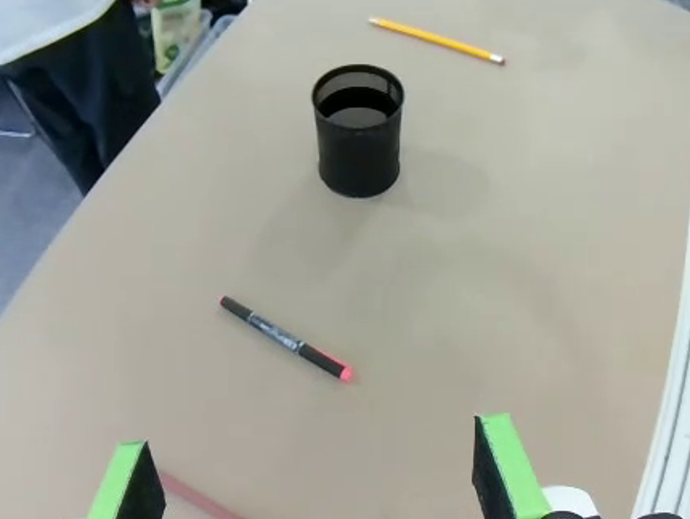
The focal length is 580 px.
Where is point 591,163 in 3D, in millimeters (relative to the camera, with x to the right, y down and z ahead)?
(266, -105, 586)

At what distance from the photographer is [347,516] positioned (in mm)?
418

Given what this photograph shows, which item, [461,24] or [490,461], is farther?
[461,24]

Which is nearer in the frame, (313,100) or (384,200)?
(313,100)

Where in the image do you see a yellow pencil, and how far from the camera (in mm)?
(438, 40), 682 mm

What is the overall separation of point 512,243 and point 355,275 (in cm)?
15.3

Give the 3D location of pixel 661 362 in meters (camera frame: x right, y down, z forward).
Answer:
(0.289, 0.090, 0.472)

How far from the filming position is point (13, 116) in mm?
1991

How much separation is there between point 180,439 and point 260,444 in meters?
0.068

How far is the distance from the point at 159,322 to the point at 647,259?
47.1cm

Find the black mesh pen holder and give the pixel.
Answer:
(358, 130)

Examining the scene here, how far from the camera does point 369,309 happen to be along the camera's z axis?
0.507 meters

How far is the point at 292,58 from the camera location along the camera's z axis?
67.9 cm

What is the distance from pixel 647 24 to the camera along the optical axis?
0.716 meters

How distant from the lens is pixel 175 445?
1.470 ft

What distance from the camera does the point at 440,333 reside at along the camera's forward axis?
19.44 inches

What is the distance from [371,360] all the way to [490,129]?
293 mm

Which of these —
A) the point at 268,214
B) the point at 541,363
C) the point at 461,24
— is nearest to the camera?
the point at 541,363

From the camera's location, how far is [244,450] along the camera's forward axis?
1.464ft

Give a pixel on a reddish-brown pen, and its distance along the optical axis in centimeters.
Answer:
(220, 516), 41.5 centimeters
